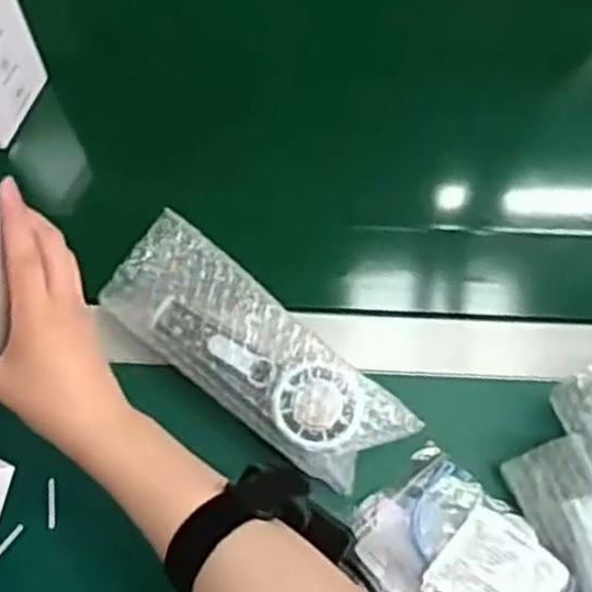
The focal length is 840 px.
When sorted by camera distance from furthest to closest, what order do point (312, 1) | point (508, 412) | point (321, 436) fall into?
point (312, 1) → point (508, 412) → point (321, 436)

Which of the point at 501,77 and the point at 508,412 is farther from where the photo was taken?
the point at 501,77

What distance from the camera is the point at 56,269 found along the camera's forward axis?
0.447 m

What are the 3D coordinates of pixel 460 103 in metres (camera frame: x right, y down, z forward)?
(0.159, -0.187, 0.841)

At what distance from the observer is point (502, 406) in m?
0.591

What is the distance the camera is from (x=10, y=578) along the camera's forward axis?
1.792ft

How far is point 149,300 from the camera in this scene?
55.1cm

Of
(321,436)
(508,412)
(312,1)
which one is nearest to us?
(321,436)

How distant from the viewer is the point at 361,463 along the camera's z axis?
58.3cm

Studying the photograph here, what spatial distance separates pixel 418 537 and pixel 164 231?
0.257 metres

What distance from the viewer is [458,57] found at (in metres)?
0.798

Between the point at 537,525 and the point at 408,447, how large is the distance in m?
0.096

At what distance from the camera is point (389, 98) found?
31.80 inches

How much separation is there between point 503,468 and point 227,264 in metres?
0.232

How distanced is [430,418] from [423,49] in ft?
1.182

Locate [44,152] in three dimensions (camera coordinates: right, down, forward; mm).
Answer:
(-236, -134, 773)

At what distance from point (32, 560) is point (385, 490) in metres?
0.244

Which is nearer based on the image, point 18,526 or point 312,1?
point 18,526

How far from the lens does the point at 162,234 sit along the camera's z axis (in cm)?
55.1

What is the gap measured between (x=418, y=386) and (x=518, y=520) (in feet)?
0.362

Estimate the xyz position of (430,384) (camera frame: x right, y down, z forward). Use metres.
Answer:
(0.094, 0.063, 0.604)

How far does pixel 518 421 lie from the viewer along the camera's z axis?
1.927 feet
